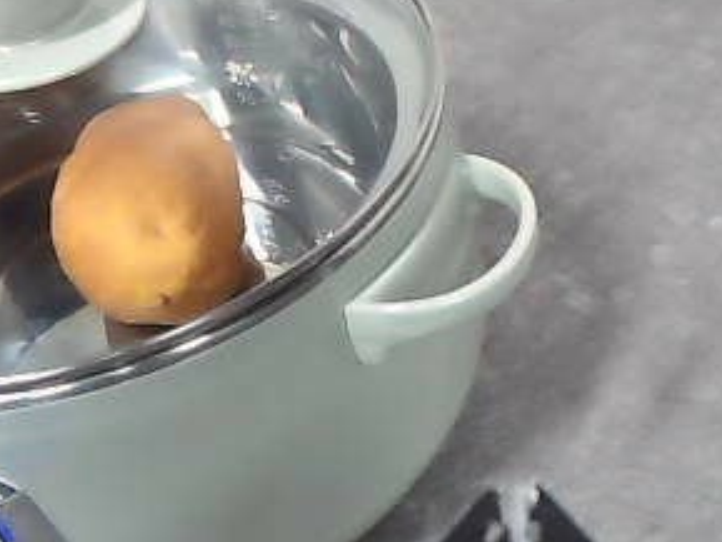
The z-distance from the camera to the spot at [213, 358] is 29.3 cm.
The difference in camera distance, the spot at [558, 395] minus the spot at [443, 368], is 6.1 cm.
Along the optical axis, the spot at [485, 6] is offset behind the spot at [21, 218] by 17.8 cm.
